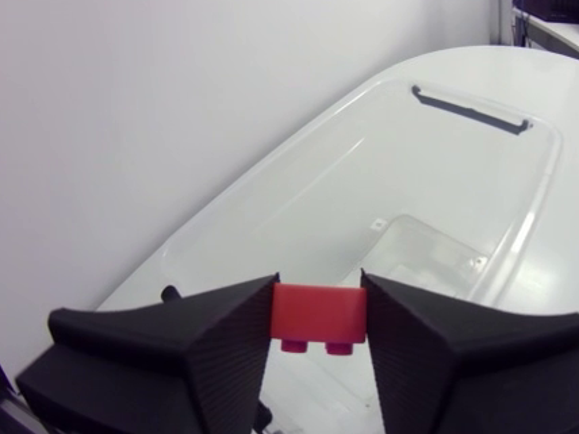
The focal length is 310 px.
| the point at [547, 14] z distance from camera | 26.8in |
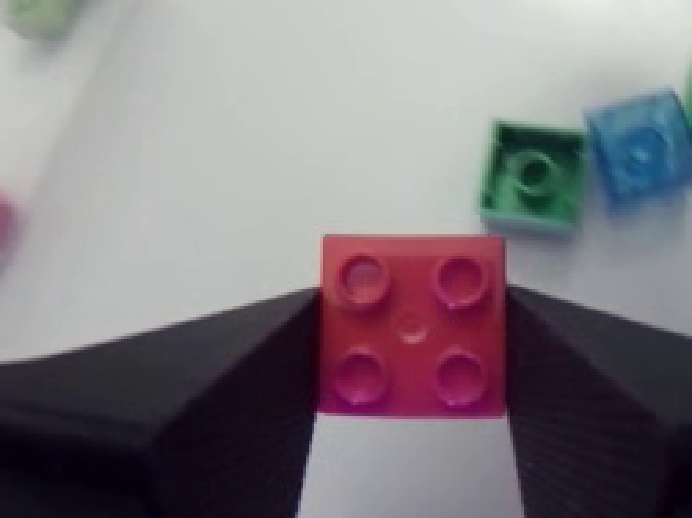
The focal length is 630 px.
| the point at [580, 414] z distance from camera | 2.5in |
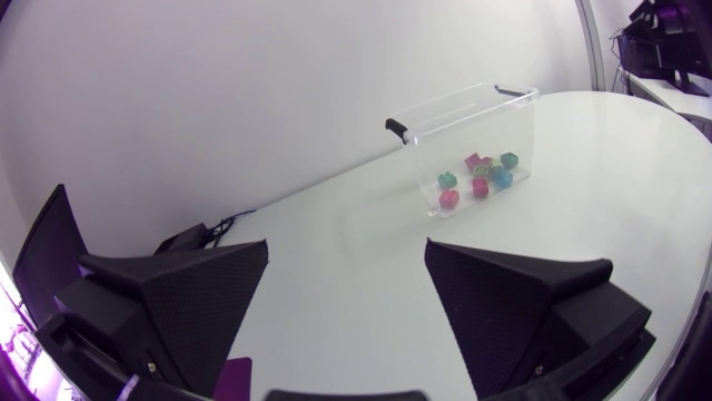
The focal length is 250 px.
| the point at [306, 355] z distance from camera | 11.6in |
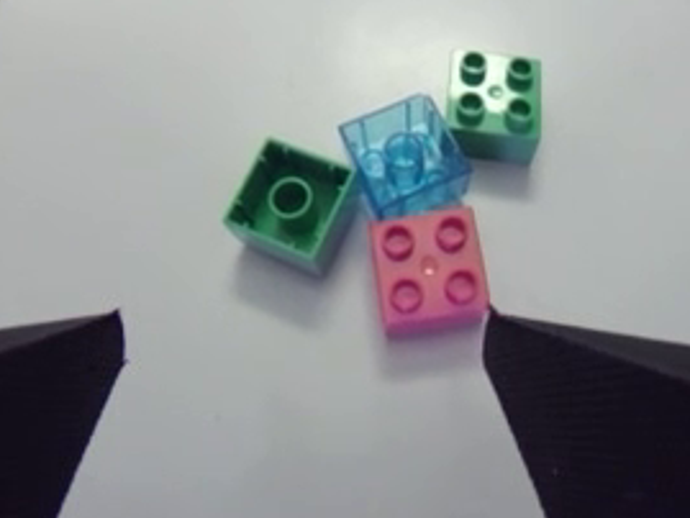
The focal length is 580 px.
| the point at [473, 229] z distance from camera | 6.7in |
